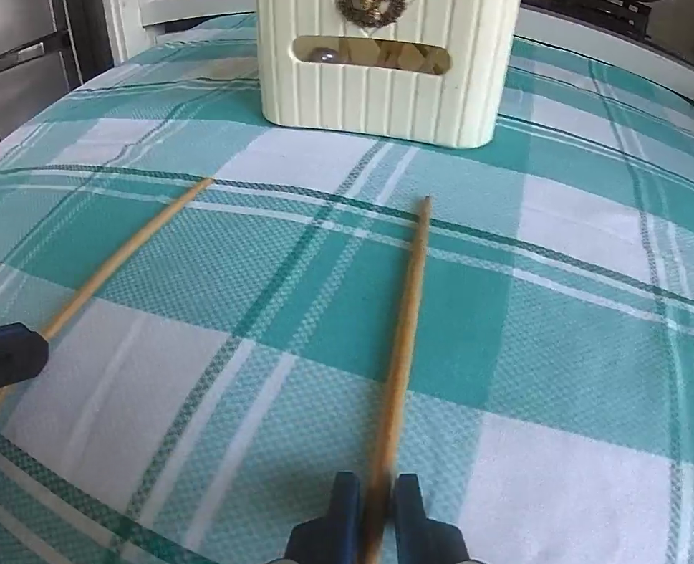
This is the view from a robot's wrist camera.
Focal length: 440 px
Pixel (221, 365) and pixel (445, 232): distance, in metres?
0.119 metres.
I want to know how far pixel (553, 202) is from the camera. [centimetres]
23.2 centimetres.
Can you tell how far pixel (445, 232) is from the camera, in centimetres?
20.6 centimetres.
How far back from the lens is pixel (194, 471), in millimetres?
121 millimetres.
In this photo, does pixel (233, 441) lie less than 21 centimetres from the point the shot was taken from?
Yep.
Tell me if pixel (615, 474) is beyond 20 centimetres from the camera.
Nope.
